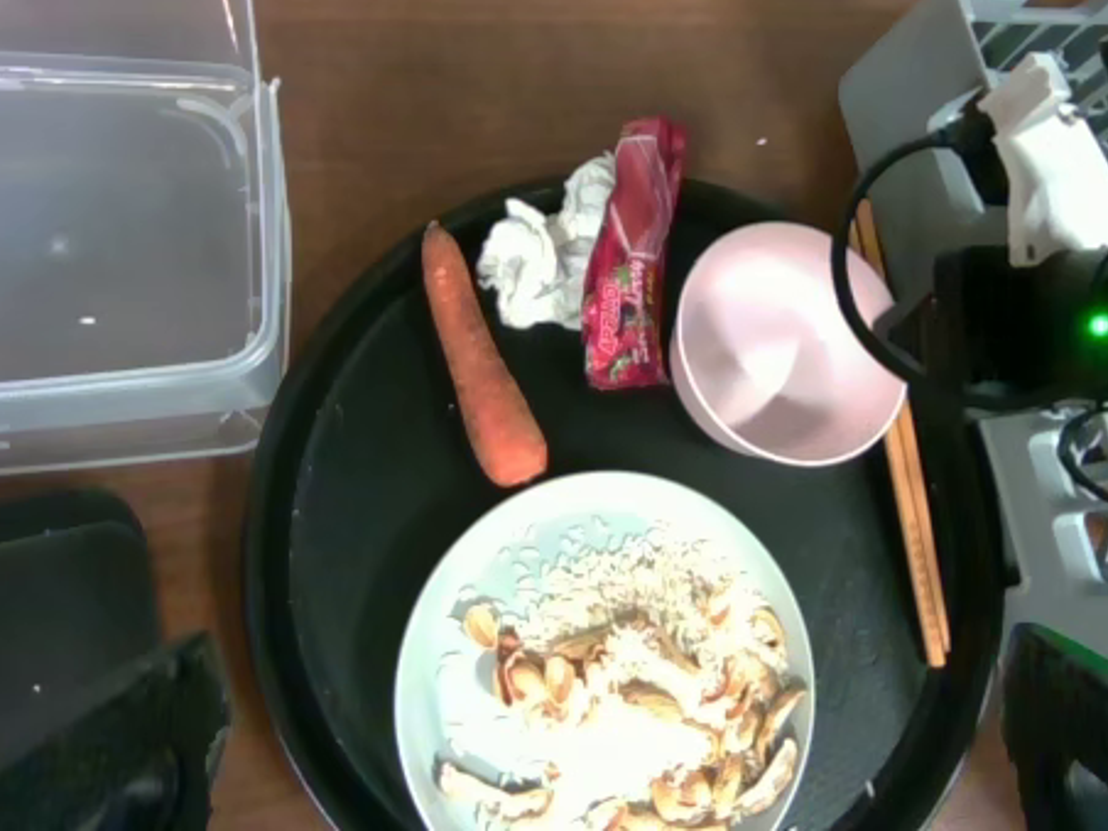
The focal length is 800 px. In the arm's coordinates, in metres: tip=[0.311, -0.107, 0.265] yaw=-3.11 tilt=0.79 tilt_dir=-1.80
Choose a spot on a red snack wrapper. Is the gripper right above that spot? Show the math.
Red snack wrapper: pixel (621, 314)
Where the gripper would land: (459, 643)
Error right in the image ≈ 0.065 m
Error up in the image ≈ 0.151 m
Image right, in the arm's axes = (cos(yaw), sin(yaw)) = (cos(-3.11), sin(-3.11)) = (-1.000, -0.032)
Image up, in the arm's axes = (-sin(yaw), cos(yaw)) = (0.032, -1.000)
Move = error right × image right + error up × image up = 0.065 × (-1.000, -0.032) + 0.151 × (0.032, -1.000) = (-0.060, -0.153) m
New position = tip + move = (0.311, -0.107) + (-0.060, -0.153) = (0.251, -0.260) m
Length of the move = √((-0.060)² + (-0.153)²) = 0.164 m
Lined up (within 0.02 m)? 0.164 ≥ 0.02, so no
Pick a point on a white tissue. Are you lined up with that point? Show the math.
White tissue: pixel (538, 246)
Where the gripper would land: (459, 643)
Error right in the image ≈ 0.023 m
Error up in the image ≈ 0.182 m
Image right, in the arm's axes = (cos(yaw), sin(yaw)) = (cos(-3.11), sin(-3.11)) = (-1.000, -0.032)
Image up, in the arm's axes = (-sin(yaw), cos(yaw)) = (0.032, -1.000)
Move = error right × image right + error up × image up = 0.023 × (-1.000, -0.032) + 0.182 × (0.032, -1.000) = (-0.017, -0.183) m
New position = tip + move = (0.311, -0.107) + (-0.017, -0.183) = (0.294, -0.290) m
Length of the move = √((-0.017)² + (-0.183)²) = 0.184 m
Lined up (within 0.02 m)? 0.184 ≥ 0.02, so no
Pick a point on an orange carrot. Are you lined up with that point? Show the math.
Orange carrot: pixel (506, 437)
Where the gripper would land: (459, 643)
Error right in the image ≈ 0.013 m
Error up in the image ≈ 0.087 m
Image right, in the arm's axes = (cos(yaw), sin(yaw)) = (cos(-3.11), sin(-3.11)) = (-1.000, -0.032)
Image up, in the arm's axes = (-sin(yaw), cos(yaw)) = (0.032, -1.000)
Move = error right × image right + error up × image up = 0.013 × (-1.000, -0.032) + 0.087 × (0.032, -1.000) = (-0.010, -0.087) m
New position = tip + move = (0.311, -0.107) + (-0.010, -0.087) = (0.301, -0.194) m
Length of the move = √((-0.010)² + (-0.087)²) = 0.088 m
Lined up (within 0.02 m)? 0.088 ≥ 0.02, so no
